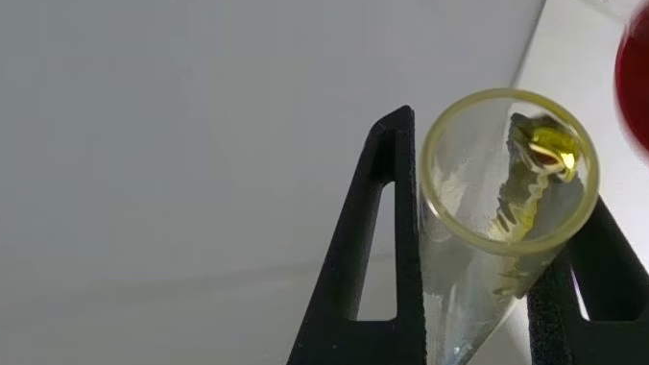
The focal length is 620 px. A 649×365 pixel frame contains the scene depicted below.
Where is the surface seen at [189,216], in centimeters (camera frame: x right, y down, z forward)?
(-10.6, 2.7, 51.9)

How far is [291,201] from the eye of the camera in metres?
0.539

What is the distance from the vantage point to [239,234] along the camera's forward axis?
549 mm

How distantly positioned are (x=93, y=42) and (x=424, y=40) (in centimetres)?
22.7

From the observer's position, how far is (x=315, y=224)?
565 mm

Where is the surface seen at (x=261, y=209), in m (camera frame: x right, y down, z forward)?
(-0.050, 0.022, 0.535)

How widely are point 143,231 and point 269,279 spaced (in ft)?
0.440

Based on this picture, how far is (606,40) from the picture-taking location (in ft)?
1.312

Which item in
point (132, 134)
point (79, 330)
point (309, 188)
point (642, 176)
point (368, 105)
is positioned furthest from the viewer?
point (79, 330)

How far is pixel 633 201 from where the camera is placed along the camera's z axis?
0.392 metres

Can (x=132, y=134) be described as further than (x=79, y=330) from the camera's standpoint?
No

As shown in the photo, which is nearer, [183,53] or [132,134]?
[183,53]

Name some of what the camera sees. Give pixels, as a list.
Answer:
- nearly drained yellow tube (501, 213)

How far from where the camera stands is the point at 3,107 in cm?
42.3

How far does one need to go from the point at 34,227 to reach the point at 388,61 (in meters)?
0.289

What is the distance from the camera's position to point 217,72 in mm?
438

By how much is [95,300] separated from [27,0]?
0.877ft

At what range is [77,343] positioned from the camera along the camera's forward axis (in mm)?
586
